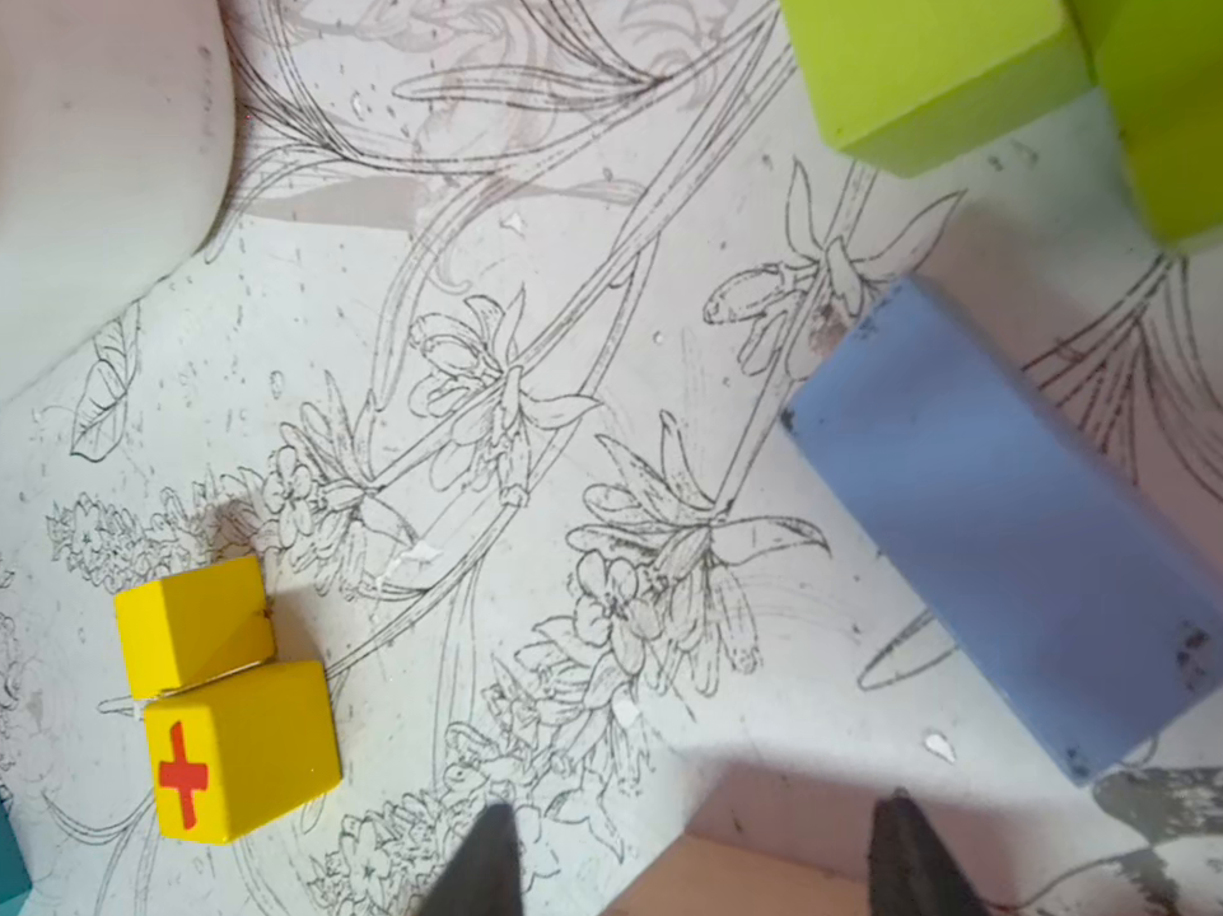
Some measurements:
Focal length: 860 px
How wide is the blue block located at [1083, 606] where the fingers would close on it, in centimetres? roughly 2.9 cm
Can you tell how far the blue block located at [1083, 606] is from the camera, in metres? Somewhere near 0.108 m.
